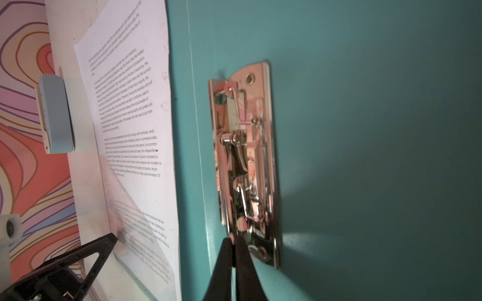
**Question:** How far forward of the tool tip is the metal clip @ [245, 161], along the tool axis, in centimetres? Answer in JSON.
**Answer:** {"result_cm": 1.7}

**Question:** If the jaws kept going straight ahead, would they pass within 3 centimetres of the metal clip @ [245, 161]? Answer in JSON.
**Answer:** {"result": false}

